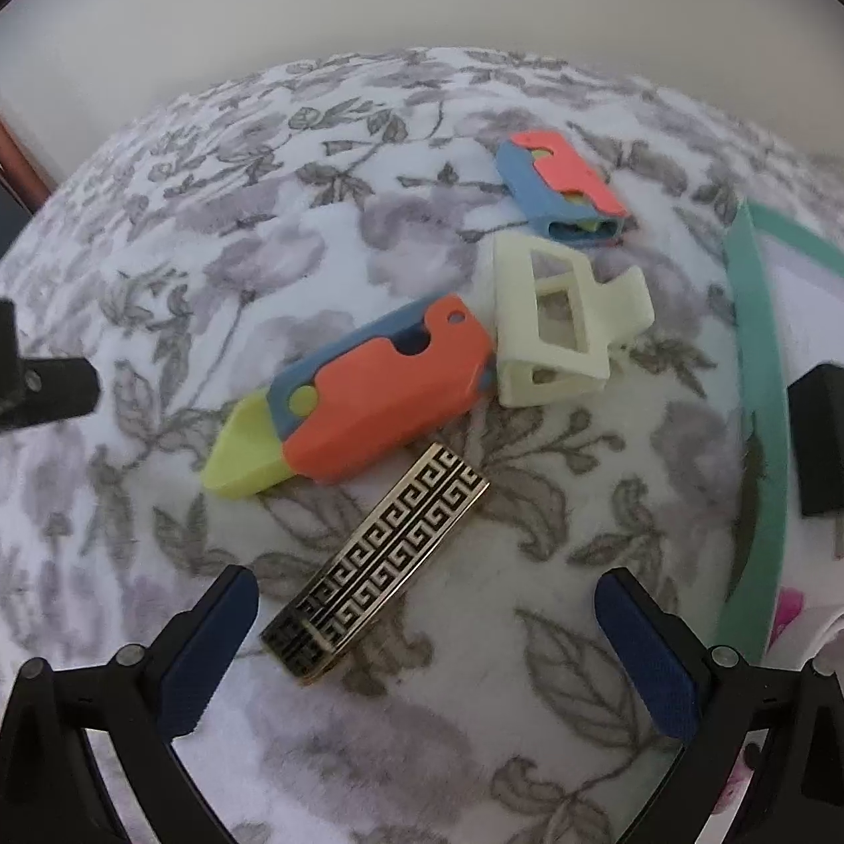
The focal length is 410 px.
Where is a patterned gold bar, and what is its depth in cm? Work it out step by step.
Position in the image: (377, 566)
Opposite edges: (348, 541), (401, 588)
Size in pixels = √((401 - 348)² + (588 - 541)²) = 71 px
Actual size ≈ 1.9 cm
Distance = focal length · actual size / size in pixels = 410 · 1.9 / 71 = 11.0 cm
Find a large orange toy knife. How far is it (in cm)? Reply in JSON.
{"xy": [377, 393], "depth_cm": 11.4}
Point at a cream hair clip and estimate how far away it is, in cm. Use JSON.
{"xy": [556, 327], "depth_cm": 11.3}
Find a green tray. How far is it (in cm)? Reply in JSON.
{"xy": [755, 353], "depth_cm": 10.8}
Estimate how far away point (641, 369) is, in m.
0.127
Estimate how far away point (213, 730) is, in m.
0.106
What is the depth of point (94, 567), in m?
0.131
